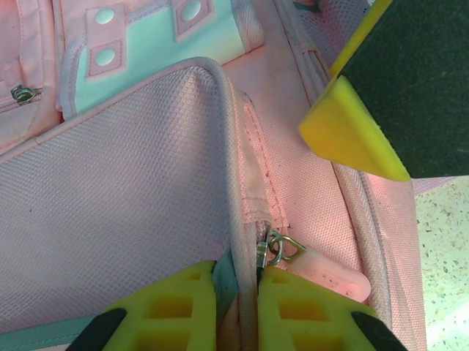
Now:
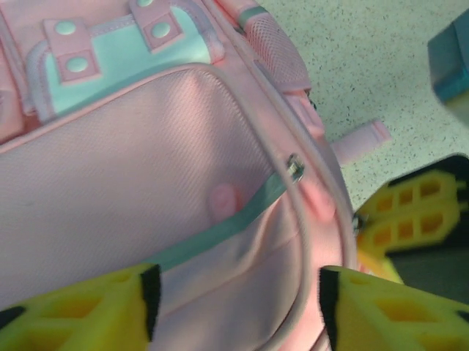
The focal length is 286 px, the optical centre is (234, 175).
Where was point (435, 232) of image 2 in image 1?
on the gripper
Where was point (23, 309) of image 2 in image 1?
on the gripper
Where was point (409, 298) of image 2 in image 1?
on the gripper
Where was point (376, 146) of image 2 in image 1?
out of view
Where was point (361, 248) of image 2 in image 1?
moved
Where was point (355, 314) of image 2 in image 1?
on the gripper
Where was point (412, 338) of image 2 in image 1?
on the gripper
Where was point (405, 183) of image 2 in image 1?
moved
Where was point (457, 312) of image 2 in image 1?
on the gripper
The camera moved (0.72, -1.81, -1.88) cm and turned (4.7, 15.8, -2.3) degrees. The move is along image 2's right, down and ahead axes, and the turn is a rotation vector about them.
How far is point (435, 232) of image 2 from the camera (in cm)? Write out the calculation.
Same point in image 1: it moves with the camera, so can't triangulate
Estimated depth ≈ 11.6 cm
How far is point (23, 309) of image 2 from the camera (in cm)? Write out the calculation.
Same point in image 1: it moves with the camera, so can't triangulate
Estimated depth ≈ 6.3 cm
